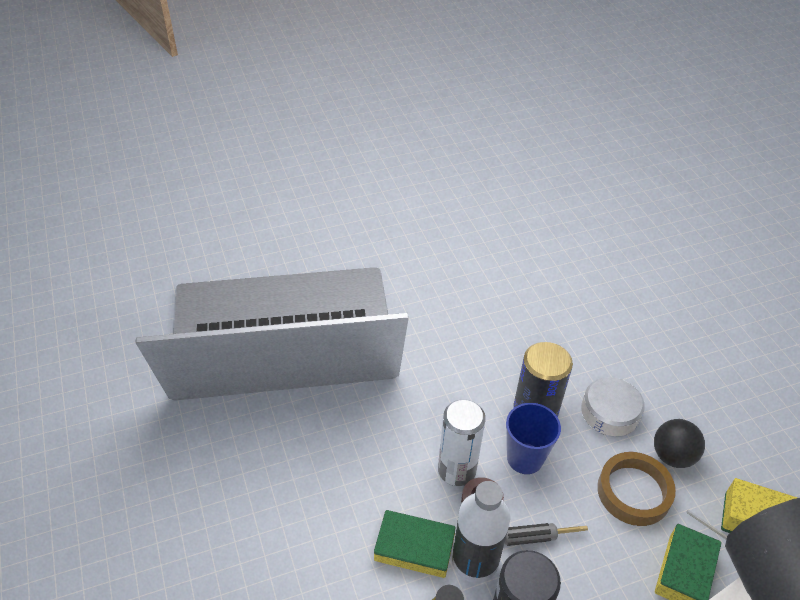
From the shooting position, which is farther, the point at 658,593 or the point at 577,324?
the point at 577,324

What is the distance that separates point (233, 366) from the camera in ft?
3.572

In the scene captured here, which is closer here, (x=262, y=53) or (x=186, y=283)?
(x=186, y=283)

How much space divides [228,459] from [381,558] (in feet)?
0.851

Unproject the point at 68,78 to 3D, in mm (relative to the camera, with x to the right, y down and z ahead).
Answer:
(-712, -476, 1734)

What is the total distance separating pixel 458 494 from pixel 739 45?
4.508 ft

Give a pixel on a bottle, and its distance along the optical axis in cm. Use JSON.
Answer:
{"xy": [480, 533], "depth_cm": 91.2}

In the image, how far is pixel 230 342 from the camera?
1017 millimetres

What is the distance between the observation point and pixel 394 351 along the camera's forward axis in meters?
1.114

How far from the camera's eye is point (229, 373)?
3.640ft

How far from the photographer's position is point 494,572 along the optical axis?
100.1cm

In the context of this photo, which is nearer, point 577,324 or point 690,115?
point 577,324

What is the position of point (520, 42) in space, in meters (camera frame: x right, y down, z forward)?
(0.280, -0.598, 1.874)

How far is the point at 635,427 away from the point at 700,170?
0.650 m

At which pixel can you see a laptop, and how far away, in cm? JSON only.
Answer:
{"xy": [279, 344], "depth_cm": 104.2}

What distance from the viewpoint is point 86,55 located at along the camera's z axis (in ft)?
5.896

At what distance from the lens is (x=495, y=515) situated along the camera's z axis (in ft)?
2.968

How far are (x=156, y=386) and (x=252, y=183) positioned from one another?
478 mm

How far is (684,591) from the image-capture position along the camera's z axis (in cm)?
96.4
